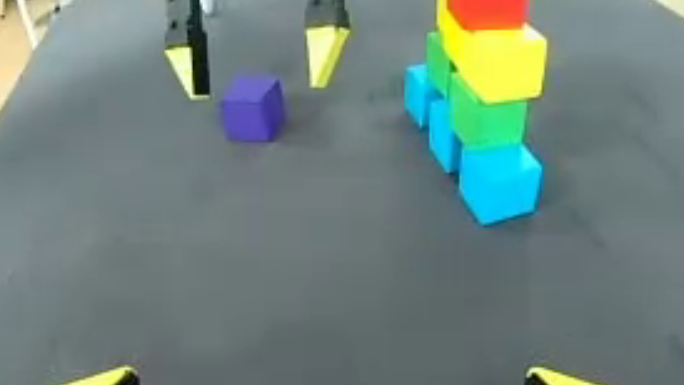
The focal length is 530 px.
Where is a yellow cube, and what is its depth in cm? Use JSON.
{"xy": [498, 61], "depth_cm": 22.0}
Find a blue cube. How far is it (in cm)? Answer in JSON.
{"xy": [498, 183], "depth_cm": 24.3}
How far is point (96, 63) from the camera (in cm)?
45.3
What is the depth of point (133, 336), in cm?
21.9
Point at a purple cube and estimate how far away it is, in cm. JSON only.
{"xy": [253, 103], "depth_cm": 30.7}
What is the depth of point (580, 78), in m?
0.360
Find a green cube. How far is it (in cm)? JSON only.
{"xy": [488, 123], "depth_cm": 24.0}
